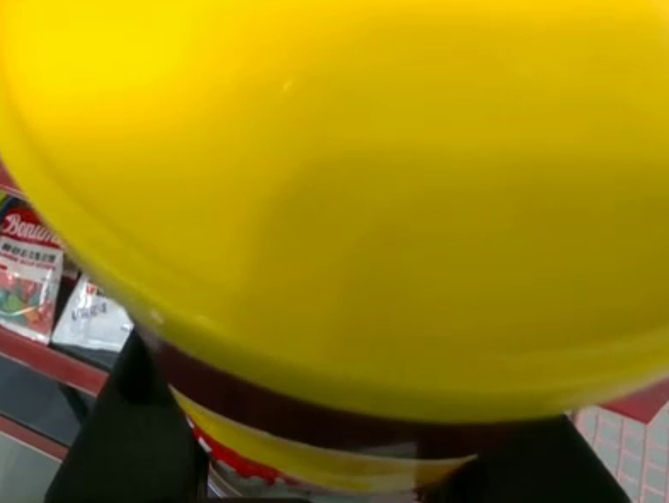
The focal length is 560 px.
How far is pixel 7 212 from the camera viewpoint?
732mm

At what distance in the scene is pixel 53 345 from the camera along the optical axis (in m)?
0.67

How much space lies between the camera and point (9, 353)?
0.68m

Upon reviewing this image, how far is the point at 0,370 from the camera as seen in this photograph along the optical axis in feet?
3.40

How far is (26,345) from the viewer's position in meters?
0.67

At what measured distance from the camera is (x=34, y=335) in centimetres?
66.6
